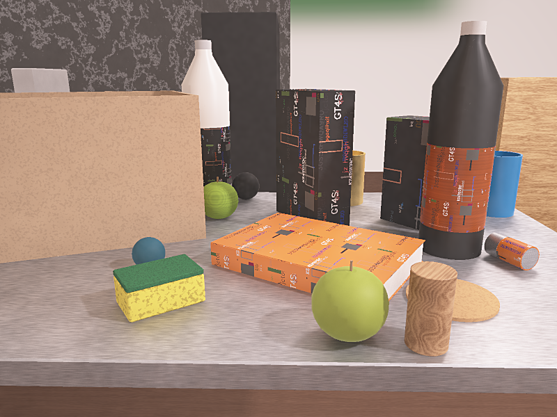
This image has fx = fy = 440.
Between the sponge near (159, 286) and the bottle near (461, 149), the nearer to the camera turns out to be the sponge.
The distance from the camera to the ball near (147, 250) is 563 mm.
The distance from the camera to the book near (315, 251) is 557 mm.
